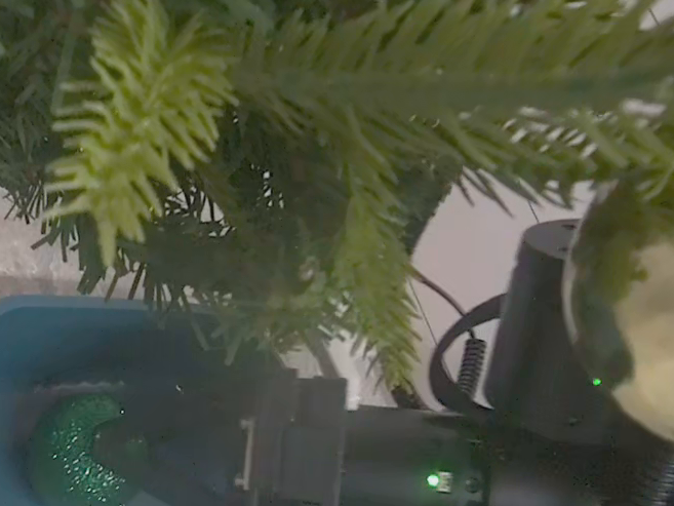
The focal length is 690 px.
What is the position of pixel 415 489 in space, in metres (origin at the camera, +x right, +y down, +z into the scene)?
(0.031, 0.090, 0.289)

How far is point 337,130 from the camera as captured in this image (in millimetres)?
125

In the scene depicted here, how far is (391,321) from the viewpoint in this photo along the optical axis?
138mm

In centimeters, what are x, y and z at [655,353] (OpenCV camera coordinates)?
(4.6, 1.6, 12.5)

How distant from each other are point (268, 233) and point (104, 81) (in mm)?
53

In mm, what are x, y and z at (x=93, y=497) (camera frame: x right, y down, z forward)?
(-108, 102, 287)

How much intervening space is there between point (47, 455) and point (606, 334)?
0.238 metres

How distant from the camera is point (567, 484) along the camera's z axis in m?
0.294

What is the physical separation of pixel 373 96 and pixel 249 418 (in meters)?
0.189

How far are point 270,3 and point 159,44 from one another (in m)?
0.022

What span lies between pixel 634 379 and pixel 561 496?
7.22 inches

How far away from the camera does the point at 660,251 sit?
4.82 inches

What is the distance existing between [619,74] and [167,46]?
5.7 cm

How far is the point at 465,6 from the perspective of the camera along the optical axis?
0.108 m

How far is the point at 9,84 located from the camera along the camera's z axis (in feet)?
0.454

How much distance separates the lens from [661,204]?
0.119 metres

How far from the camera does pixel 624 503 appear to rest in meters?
0.291

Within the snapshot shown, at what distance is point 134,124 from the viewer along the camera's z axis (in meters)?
0.091
